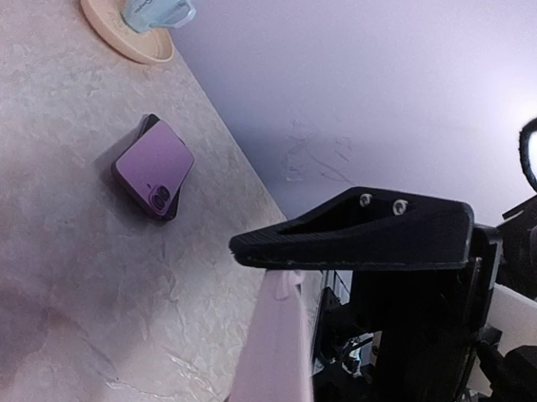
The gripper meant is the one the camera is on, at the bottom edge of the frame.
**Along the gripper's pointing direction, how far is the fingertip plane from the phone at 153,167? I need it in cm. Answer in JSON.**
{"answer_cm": 25.4}

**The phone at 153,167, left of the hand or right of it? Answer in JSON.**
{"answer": "left"}

